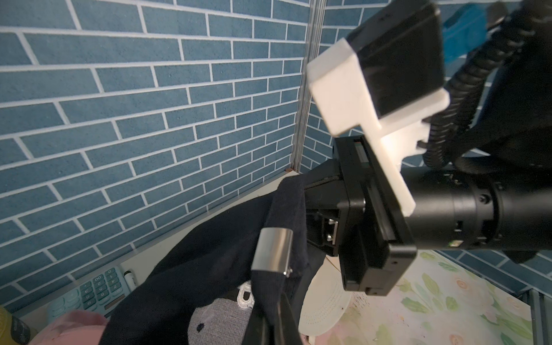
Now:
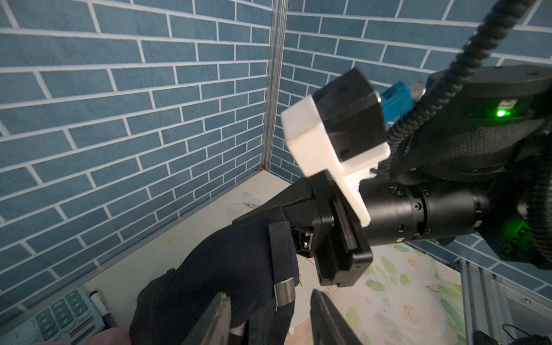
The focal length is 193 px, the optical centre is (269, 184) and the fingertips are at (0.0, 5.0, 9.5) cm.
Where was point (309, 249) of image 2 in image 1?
[333, 244]
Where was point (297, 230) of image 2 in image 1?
[320, 215]
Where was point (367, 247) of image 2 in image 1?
[409, 238]
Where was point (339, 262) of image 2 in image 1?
[370, 258]
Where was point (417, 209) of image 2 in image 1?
[483, 203]
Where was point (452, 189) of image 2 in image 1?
[542, 184]
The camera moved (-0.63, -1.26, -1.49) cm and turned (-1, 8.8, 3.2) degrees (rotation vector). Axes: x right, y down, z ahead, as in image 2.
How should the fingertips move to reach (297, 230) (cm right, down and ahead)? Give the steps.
Same point in image 1: (320, 215)
Lens distortion: small, but non-square pixels can throw off triangulation
Depth ≈ 14.8 cm
Right of the camera ≈ 2.2 cm
Down from the camera ≈ 3.3 cm
Offset = (right, down, depth) − fingertips = (2.2, 3.3, 14.8) − (0.0, 5.0, 9.5) = (2.2, -1.7, 5.3) cm
Between the fingers? no
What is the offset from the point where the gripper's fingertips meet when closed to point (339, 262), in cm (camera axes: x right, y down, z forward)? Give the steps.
Same point in image 1: (370, 258)
Lens distortion: small, but non-square pixels can throw off triangulation
Depth ≈ 14.0 cm
Right of the camera ≈ 5.1 cm
Down from the camera ≈ 5.2 cm
Offset = (right, down, depth) − fingertips = (5.1, 5.2, 14.0) − (0.0, 5.0, 9.5) = (5.1, 0.2, 4.5) cm
Between the fingers? no
